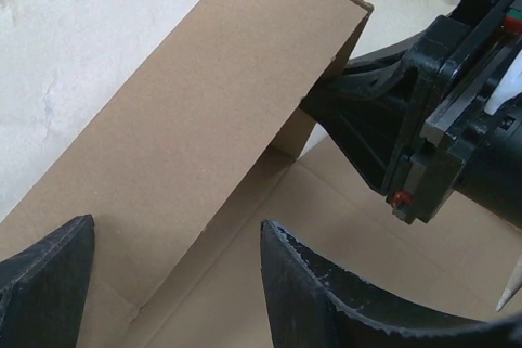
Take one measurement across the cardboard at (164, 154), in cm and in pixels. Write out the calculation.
Real size ≈ 5.9 cm
Edge pixels: (108, 104), (221, 206)
Size in pixels = √((221 - 108)² + (206 - 104)²) = 152 px
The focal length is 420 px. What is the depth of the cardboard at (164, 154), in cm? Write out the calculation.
Distance = focal length · real size / size in pixels = 420 · 5.9 / 152 = 16.3 cm
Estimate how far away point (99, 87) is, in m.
0.365
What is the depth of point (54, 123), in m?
0.356
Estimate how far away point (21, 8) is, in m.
0.392
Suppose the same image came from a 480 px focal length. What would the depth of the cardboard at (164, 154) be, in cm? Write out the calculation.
Distance = focal length · real size / size in pixels = 480 · 5.9 / 152 = 18.6 cm
